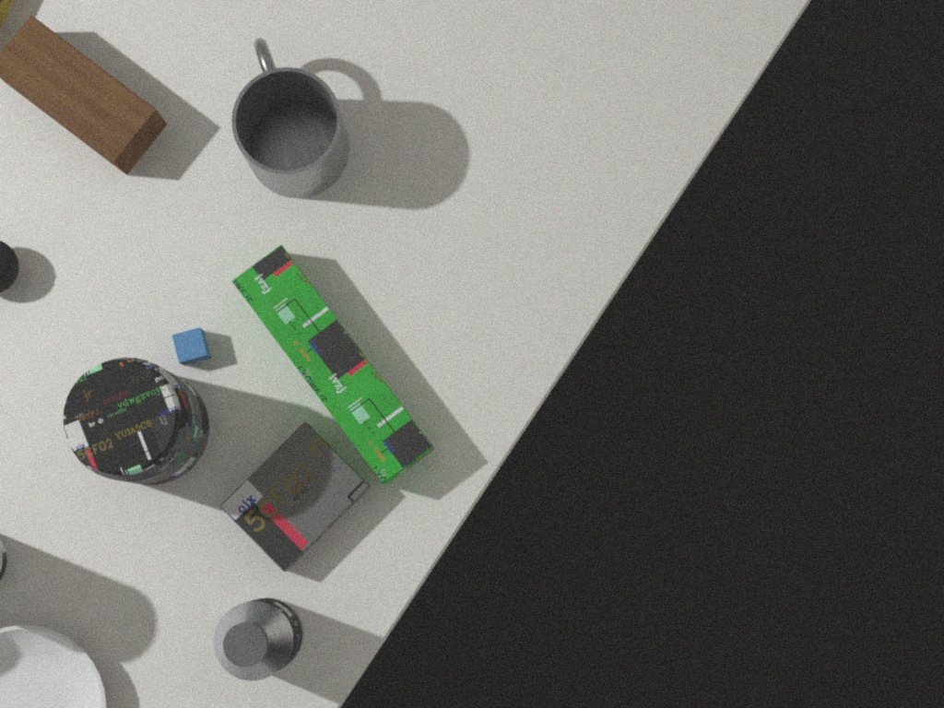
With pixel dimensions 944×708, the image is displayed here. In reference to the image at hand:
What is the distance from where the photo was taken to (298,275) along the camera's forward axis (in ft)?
4.19

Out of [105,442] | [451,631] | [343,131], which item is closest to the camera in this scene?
[105,442]

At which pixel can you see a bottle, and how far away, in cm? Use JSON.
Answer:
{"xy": [258, 638], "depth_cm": 115.4}

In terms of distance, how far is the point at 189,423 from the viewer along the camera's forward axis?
120.6 centimetres

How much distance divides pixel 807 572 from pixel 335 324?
1062 mm

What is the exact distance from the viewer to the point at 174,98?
1332 millimetres

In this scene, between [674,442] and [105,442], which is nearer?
[105,442]

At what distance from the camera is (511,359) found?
1.31 m

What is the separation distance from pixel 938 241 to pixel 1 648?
4.517 feet

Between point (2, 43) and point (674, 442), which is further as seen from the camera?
point (674, 442)

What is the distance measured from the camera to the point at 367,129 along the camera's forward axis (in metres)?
1.33

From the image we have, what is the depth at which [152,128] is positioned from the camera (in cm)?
130.4

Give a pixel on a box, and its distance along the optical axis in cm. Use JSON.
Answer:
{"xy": [333, 365], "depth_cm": 127.0}

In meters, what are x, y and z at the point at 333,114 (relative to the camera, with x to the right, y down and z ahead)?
(-0.109, -0.187, 1.323)

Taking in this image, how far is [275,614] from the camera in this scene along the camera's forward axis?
1.19 meters

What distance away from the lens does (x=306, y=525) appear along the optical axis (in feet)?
4.17

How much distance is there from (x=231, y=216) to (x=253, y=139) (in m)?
0.06

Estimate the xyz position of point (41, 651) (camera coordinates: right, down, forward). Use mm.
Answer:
(-326, 225, 1278)

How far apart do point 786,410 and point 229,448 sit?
1047mm
